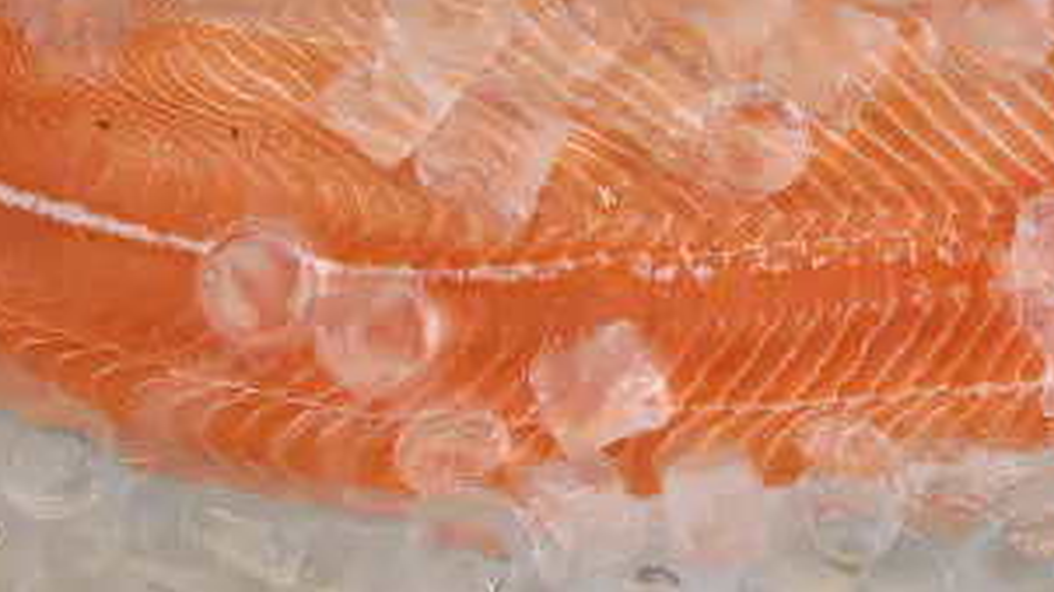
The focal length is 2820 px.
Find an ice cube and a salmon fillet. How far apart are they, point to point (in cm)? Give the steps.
Ice cube: at (491, 155), depth ≈ 72.4 cm
Salmon fillet: at (635, 194), depth ≈ 72.6 cm
Offset across the image ≈ 3.8 cm
Depth offset = 72.6 − 72.4 = 0.2 cm
Distance = √(offset across the image² + depth offset²) = √(3.8² + 0.2²) = 3.8 cm
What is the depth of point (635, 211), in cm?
72.4
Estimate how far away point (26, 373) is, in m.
0.753
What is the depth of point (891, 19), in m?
0.736
